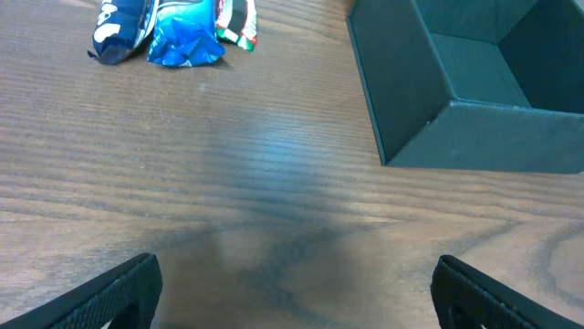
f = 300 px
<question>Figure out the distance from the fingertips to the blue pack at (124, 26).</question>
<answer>20.6 cm</answer>
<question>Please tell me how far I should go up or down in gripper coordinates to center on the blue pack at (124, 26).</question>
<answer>up: 6.9 cm</answer>
